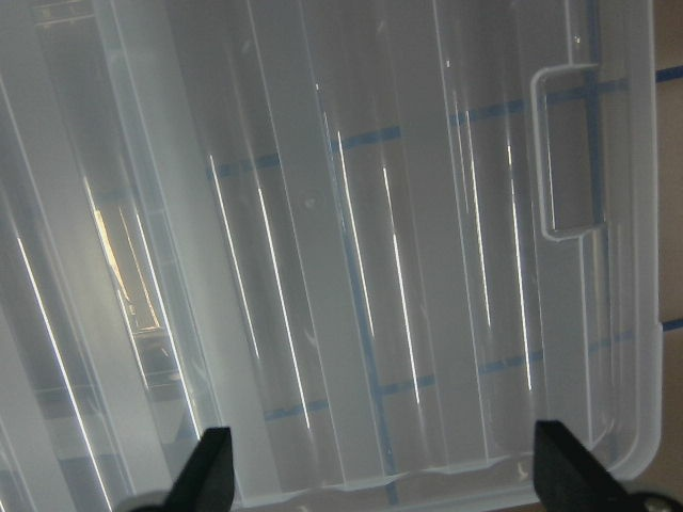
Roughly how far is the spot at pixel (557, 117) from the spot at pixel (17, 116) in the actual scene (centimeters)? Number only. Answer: 44.9
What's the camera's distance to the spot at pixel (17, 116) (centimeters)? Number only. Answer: 39.5
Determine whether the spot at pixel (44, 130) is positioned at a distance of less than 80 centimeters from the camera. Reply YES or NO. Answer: YES
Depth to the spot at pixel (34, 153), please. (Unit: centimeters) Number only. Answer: 40.3
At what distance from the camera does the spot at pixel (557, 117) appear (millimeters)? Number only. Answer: 433
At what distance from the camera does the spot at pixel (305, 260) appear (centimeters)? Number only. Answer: 44.7
